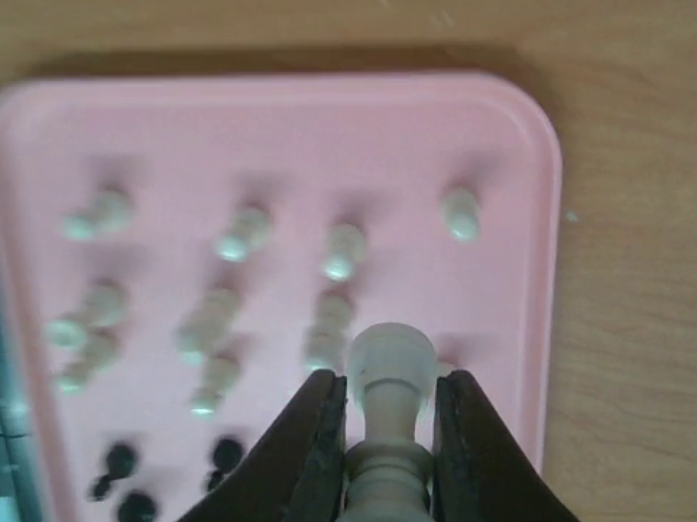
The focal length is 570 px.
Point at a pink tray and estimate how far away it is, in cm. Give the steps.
Location: (321, 148)
Endpoints: (7, 324), (555, 228)
Apparent size = sqrt((555 - 7)^2 + (324 - 228)^2) = 556 px
Actual size ≈ 22.3 cm
Distance from the camera = focal length * actual size / apparent size = 570 * 22.3 / 556 = 22.9 cm
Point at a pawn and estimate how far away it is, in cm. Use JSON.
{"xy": [122, 456], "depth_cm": 25.4}
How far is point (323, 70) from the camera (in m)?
0.21
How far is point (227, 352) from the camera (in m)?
0.24
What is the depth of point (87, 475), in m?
0.26
